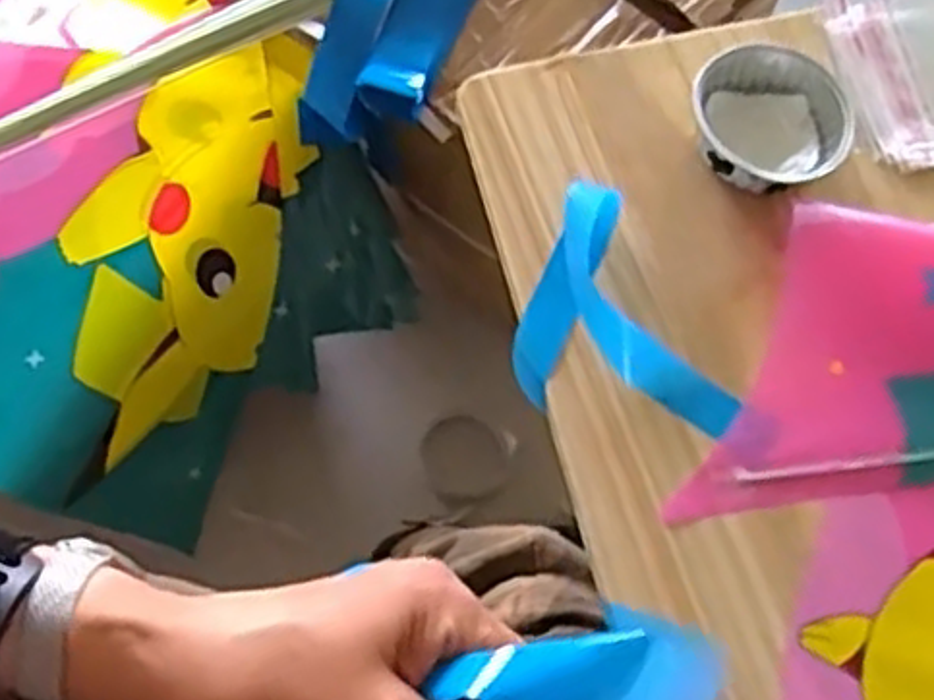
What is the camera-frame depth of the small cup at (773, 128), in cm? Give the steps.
Opposite edges: (694, 117), (853, 117)
Actual span across the line of sight: about 8.6 cm
Span in the image = 853 - 694 = 159 px
Focal length: about 1180 px
Depth = focal length * actual span / span in the image = 1180 * 8.6 / 159 = 63.8 cm
